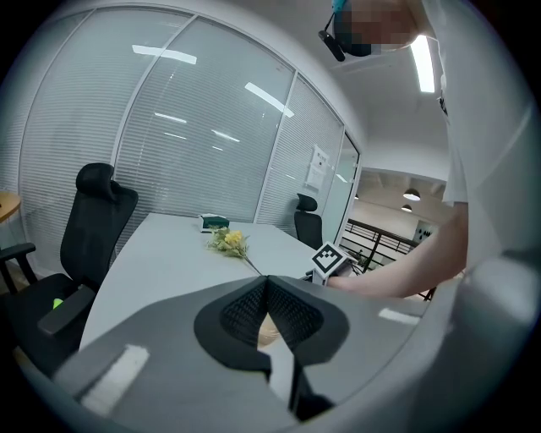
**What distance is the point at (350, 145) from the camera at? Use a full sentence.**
The point at (350, 145) sits 192.7 cm from the camera.

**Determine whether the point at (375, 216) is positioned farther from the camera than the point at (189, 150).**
Yes

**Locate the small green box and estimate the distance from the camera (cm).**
(213, 222), 65.9 cm

